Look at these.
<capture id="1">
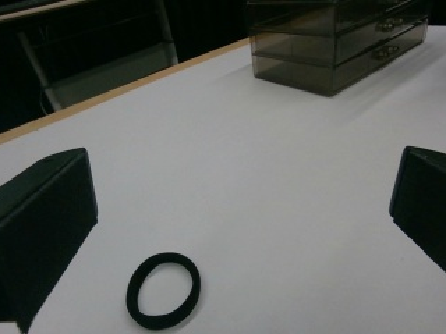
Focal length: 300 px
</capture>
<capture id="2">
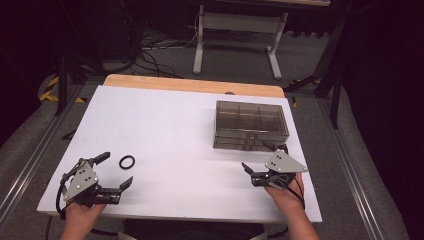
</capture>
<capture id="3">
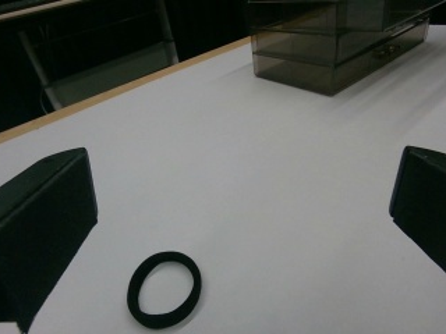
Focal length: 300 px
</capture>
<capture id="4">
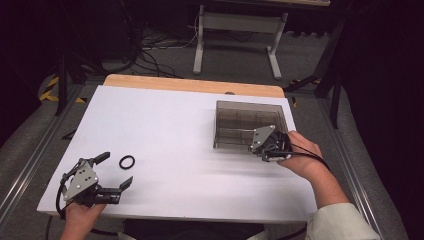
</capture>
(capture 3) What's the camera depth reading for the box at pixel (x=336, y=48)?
326 mm
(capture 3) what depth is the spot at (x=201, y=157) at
299 mm
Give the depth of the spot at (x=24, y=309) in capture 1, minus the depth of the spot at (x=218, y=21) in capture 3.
-1892 mm
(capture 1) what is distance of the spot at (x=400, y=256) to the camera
181 mm
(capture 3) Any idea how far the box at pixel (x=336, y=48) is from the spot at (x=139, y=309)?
312 mm
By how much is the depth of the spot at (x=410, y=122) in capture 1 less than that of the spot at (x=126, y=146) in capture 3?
45 mm
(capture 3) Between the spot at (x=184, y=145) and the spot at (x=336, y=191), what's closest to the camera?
the spot at (x=336, y=191)
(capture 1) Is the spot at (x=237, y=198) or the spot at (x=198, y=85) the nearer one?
the spot at (x=237, y=198)
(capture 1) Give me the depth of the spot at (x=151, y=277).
196 mm
